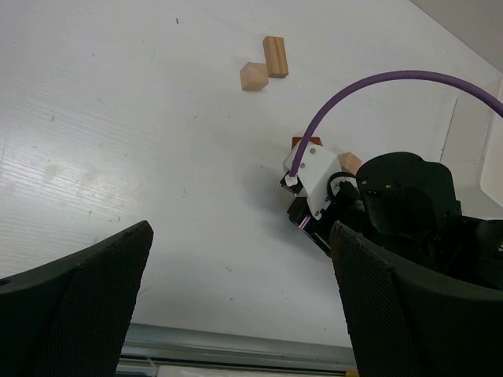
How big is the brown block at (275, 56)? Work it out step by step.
True size ≈ 6.1 cm
Endpoints: (272, 37), (279, 77)
Size in the image = √((279 - 272)² + (77 - 37)²) = 41 px
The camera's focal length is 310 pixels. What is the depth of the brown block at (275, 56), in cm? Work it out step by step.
Distance = focal length × true size / size in the image = 310 × 6.1 / 41 = 46.1 cm
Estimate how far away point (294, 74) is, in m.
0.49
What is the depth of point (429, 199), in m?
0.24
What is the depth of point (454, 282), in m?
0.08
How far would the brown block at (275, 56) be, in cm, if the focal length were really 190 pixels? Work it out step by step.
Distance = focal length × true size / size in the image = 190 × 6.1 / 41 = 28.3 cm
